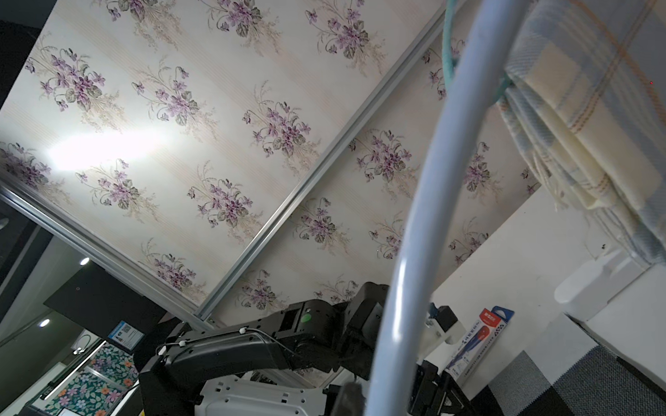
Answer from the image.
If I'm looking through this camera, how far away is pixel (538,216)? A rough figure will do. 59 centimetres
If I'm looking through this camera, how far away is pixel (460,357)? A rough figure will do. 50 centimetres
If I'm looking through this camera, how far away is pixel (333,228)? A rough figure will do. 76 centimetres
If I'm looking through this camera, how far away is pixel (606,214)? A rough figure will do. 30 centimetres
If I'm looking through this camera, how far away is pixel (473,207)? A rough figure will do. 71 centimetres
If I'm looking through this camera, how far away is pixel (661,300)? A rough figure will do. 33 centimetres
